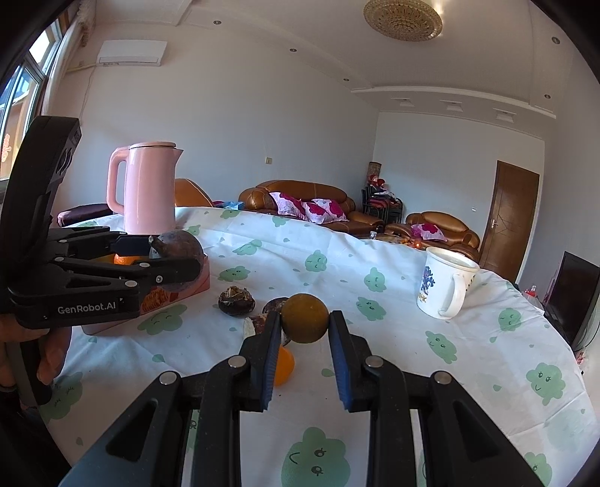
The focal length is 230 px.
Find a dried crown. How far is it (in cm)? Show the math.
Location: (237, 300)
Edge pixels: (223, 312), (250, 292)
Apparent span = sqrt((250 - 223)^2 + (312 - 292)^2) = 34 px
Actual span ≈ 4.0 cm
Depth = focal length * actual span / apparent span = 230 * 4.0 / 34 = 27.1 cm
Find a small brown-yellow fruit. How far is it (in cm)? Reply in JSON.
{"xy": [304, 318], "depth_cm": 11.2}
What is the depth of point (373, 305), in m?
0.33
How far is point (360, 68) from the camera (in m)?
2.57
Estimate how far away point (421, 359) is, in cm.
22.2
